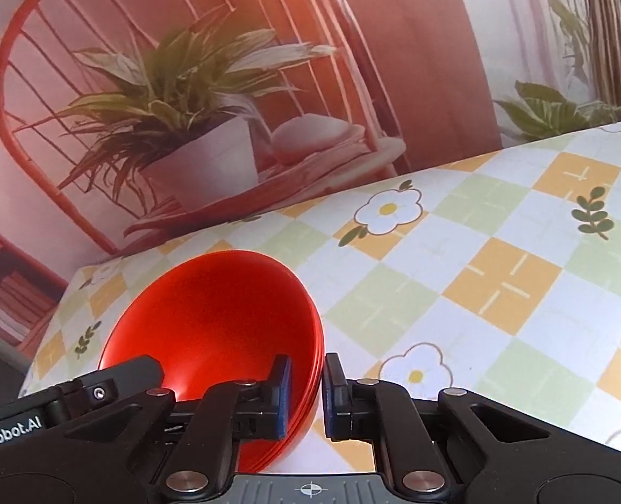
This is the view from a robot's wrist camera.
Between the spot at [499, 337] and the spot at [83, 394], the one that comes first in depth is the spot at [83, 394].
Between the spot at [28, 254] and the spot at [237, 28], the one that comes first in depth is the spot at [237, 28].
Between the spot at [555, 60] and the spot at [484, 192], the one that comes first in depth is the spot at [484, 192].
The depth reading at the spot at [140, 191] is 47.8 cm.
